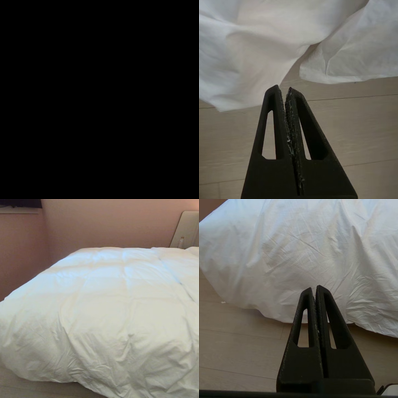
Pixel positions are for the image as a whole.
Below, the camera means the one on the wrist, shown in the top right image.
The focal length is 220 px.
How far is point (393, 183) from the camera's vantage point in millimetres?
755

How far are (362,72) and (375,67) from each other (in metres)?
0.03

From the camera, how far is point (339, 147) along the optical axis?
0.66 meters

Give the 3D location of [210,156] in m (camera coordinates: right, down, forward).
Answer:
(-0.225, 0.146, 0.519)

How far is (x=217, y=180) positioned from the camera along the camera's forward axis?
54.2 centimetres

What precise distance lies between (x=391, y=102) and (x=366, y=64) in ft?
1.36

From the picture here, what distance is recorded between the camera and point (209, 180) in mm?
535

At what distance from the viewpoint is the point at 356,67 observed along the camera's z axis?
31.1 cm

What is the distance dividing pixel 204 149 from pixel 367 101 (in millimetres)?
463

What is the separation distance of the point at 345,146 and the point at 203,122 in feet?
1.35

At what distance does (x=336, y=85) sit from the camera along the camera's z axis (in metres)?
0.60

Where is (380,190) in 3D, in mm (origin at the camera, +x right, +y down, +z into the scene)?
(270, 303, 748)

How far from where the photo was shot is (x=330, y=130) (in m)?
0.63

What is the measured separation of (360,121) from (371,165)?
16.3cm

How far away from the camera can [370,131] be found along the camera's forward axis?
672mm

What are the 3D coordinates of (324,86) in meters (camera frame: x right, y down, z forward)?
(0.068, -0.035, 0.592)

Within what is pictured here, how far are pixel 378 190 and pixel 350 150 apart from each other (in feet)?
0.64

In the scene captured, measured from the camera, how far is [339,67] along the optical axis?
1.069ft
